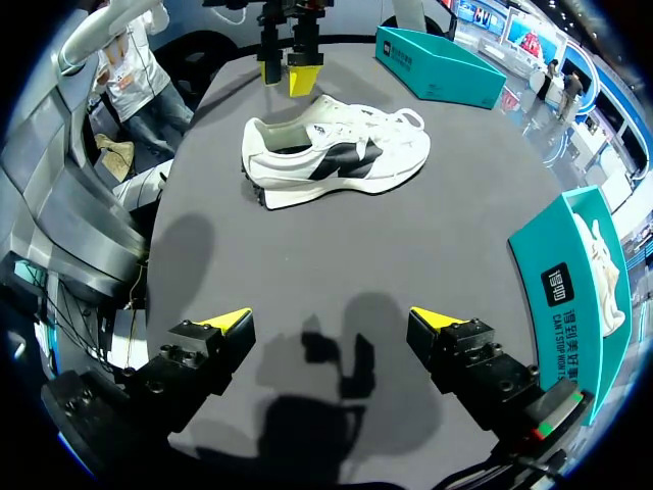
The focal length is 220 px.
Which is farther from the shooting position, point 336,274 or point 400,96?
point 400,96

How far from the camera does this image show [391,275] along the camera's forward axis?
0.26 m

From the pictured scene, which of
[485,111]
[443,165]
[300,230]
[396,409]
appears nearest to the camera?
[396,409]

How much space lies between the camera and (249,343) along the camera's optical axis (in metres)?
0.10

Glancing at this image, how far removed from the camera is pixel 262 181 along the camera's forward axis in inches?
10.46

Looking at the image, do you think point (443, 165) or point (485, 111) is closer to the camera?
point (443, 165)

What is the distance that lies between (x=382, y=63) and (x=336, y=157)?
622 mm

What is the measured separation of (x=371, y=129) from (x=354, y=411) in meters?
0.35

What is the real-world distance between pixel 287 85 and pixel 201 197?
15.83 inches

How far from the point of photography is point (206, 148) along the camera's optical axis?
0.39 metres

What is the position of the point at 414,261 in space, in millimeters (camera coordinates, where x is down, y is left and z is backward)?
(35, -110, -270)

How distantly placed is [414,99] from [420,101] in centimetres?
1.7

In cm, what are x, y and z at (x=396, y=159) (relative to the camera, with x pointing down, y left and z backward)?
(-11.0, -9.5, -29.2)

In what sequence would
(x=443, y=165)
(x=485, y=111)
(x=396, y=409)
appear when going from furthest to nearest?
(x=485, y=111)
(x=443, y=165)
(x=396, y=409)

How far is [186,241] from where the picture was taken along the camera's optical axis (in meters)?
0.29

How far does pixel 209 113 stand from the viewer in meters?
0.45

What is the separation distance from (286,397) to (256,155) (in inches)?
11.67

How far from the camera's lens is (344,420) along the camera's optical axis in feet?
0.61

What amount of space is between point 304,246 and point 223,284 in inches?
4.84

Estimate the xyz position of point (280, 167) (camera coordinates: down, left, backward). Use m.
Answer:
(-0.083, 0.063, -0.254)

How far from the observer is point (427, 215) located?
299 mm

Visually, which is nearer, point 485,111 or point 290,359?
point 290,359

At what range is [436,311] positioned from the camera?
0.24 meters
